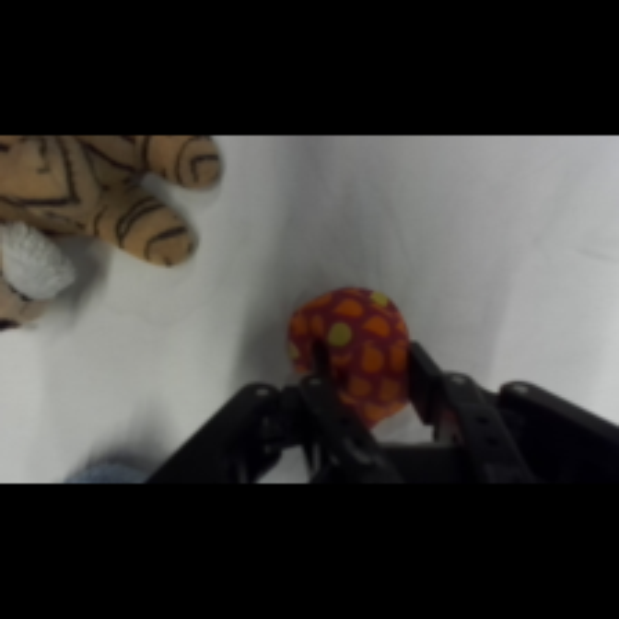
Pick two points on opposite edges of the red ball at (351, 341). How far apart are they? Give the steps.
Physical span ≈ 5.5 cm
Edge pixels: (307, 305), (404, 383)
Span in the image = √((404 - 307)² + (383 - 305)²) = 124 px
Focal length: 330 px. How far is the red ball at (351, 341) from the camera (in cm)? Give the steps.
Distance = focal length × physical span / span in the image = 330 × 5.5 / 124 = 14.6 cm
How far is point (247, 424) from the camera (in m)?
0.10
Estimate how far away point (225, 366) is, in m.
0.18
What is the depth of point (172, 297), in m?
0.17
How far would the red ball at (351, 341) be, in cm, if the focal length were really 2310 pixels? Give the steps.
Distance = focal length × physical span / span in the image = 2310 × 5.5 / 124 = 102.5 cm
